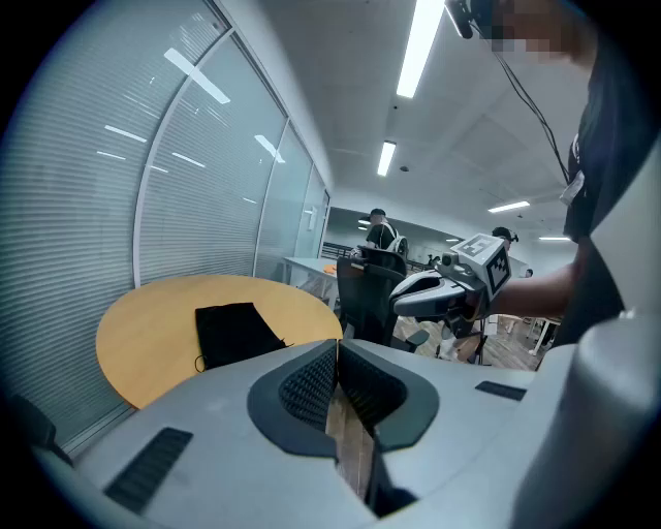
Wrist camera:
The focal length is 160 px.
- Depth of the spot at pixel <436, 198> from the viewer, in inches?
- 153.6 in
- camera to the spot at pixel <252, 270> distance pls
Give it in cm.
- 152.0 cm
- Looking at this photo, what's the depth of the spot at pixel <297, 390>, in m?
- 0.062 m
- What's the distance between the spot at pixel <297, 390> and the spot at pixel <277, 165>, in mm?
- 1882 mm
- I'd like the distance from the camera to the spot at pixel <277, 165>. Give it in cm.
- 146.1 cm
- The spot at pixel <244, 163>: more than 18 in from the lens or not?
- Yes
